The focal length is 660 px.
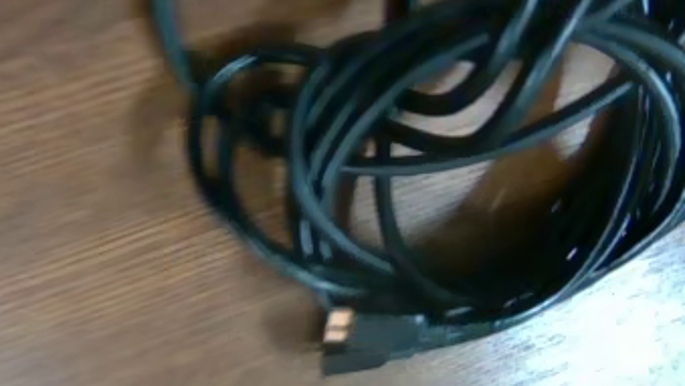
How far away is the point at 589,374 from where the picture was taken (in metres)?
0.244

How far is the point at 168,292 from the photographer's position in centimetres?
19.2

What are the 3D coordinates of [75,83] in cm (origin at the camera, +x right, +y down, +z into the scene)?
(-7.1, -2.9, 17.3)

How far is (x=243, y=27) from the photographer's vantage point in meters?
0.182

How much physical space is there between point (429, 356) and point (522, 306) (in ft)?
0.138

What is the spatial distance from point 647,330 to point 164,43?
198 millimetres

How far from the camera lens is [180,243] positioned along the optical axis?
19.0 cm

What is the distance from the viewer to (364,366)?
7.96 inches

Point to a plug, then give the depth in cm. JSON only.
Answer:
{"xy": [354, 338], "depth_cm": 18.2}

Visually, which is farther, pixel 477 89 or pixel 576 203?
pixel 576 203

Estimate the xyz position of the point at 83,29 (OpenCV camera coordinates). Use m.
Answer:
(-0.068, -0.043, 0.171)

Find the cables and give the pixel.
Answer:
(498, 152)

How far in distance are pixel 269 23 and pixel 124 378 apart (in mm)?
114

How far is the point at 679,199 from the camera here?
0.633ft

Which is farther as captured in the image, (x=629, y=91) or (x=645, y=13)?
(x=629, y=91)

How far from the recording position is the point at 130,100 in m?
0.177

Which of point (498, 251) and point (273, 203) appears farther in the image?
point (498, 251)

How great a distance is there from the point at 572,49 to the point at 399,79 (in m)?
0.073

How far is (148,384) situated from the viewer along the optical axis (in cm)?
19.6
